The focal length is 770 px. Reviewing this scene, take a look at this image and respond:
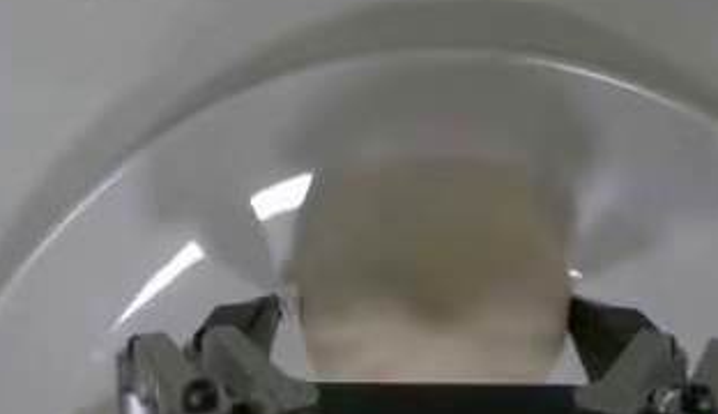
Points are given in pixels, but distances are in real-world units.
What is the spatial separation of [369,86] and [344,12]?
0.127 ft

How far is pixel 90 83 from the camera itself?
0.815 feet

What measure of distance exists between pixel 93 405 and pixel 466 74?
5.84 inches

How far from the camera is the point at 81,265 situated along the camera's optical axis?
0.744 feet

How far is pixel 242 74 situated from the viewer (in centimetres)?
24.9

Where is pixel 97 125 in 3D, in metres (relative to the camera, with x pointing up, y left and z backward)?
(0.027, 0.084, -0.249)

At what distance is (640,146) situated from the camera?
0.227 metres

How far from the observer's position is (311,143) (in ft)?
0.753

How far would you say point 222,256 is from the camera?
9.30 inches

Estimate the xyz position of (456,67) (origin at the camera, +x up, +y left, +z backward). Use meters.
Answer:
(0.041, -0.029, -0.221)

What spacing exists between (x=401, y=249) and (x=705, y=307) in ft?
0.319

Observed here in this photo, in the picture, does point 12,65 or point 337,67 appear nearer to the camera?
point 337,67

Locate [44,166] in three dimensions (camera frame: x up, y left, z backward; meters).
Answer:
(0.013, 0.101, -0.249)

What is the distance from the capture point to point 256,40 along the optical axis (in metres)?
0.248

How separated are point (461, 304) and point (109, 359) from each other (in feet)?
0.350

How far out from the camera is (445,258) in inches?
9.29

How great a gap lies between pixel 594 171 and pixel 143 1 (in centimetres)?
15.5

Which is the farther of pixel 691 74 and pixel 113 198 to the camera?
pixel 691 74

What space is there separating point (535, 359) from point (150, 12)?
16.5 centimetres

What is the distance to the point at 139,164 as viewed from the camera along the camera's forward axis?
223mm
